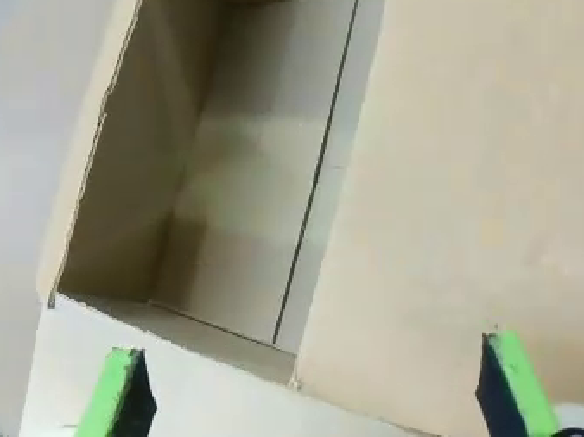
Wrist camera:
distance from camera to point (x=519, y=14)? Point (x=519, y=14) sits about 21.6 centimetres away.
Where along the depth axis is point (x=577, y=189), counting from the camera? About 20.3 centimetres from the camera.
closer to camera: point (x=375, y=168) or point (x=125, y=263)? Point (x=375, y=168) sits closer.
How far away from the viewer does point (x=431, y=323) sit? Estimated at 21.2 centimetres.
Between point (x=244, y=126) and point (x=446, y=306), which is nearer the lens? Closer: point (x=446, y=306)
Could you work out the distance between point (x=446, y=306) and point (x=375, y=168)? Roughly 5.6 centimetres.
